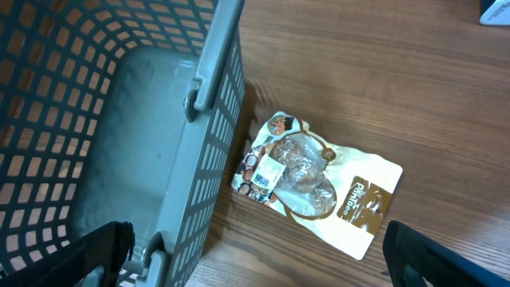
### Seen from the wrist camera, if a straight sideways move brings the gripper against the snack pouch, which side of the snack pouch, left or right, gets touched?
left

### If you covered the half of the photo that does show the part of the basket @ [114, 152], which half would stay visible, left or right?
right

